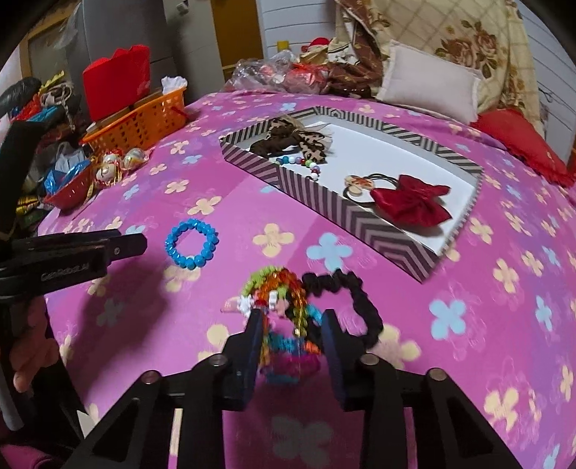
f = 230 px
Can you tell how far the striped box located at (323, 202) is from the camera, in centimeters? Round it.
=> ~21 centimeters
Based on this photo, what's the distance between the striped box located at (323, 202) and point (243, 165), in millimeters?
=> ~149 millimeters
